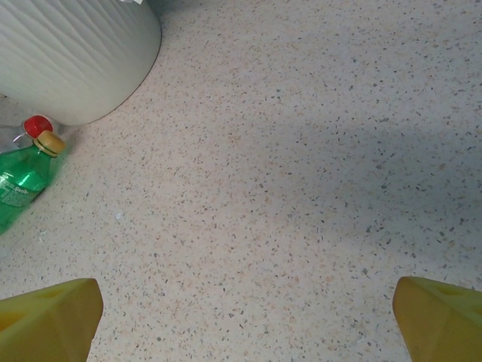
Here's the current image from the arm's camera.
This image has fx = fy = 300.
Forward gap along the approach axis between gripper tips and the bottle located at [25, 170], in centimeters? Roughly is fine. Just the number. 26
How far is the bottle located at [25, 170] displaced sideways from the gripper fingers, in centimeters? Roughly is fine. Just the number. Use signs: + is right. -27
